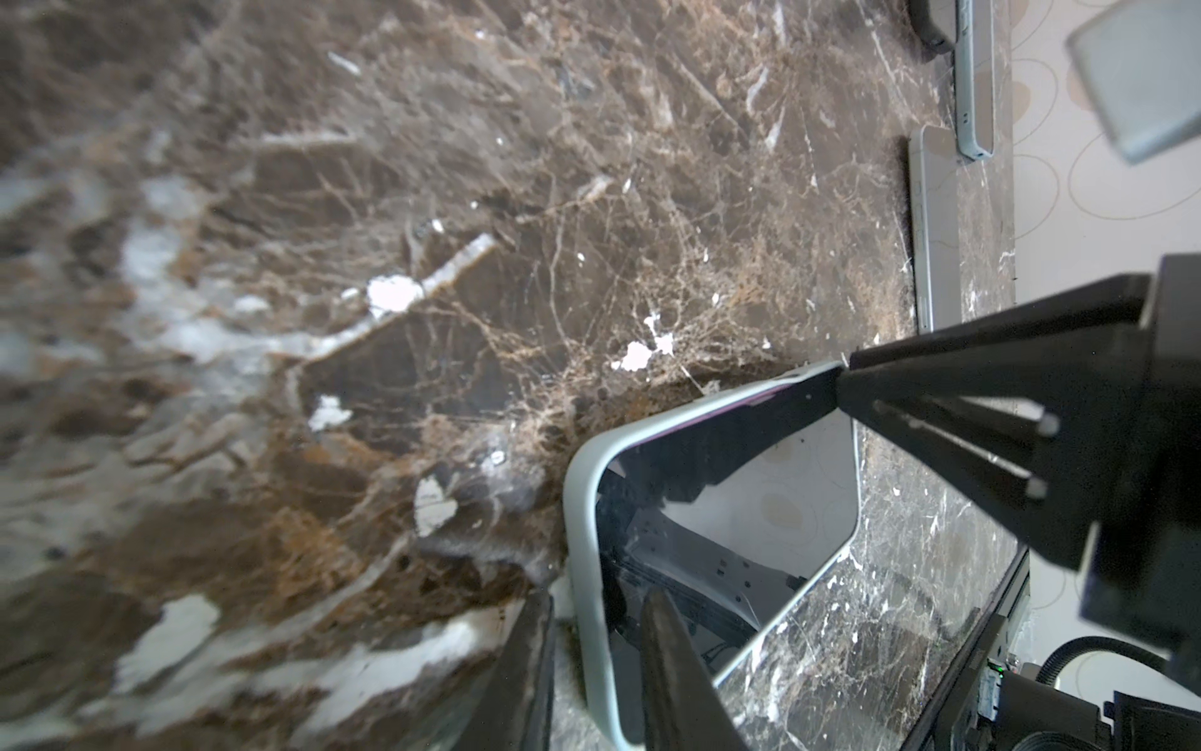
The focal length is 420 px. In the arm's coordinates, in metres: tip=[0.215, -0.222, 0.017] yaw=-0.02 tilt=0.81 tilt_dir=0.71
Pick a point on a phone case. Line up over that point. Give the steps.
Phone case: at (580, 520)
Going straight down, the gripper lands at: (586, 614)
Error right in the image: about -0.002 m
Error up in the image: about 0.021 m
Image right, in the arm's axes = (cos(yaw), sin(yaw)) = (cos(-0.02), sin(-0.02)) = (1.000, -0.020)
Image up, in the arm's axes = (-sin(yaw), cos(yaw)) = (0.020, 1.000)
Move = error right * image right + error up * image up = -0.002 * (1.000, -0.020) + 0.021 * (0.020, 1.000) = (-0.002, 0.021) m
Goal = tip + move = (0.215, -0.222) + (-0.002, 0.021) = (0.213, -0.201) m
Distance to move = sqrt((-0.002)^2 + 0.021^2) = 0.021 m
Lined up to begin with (within 0.02 m)? 0.021 >= 0.02, so no
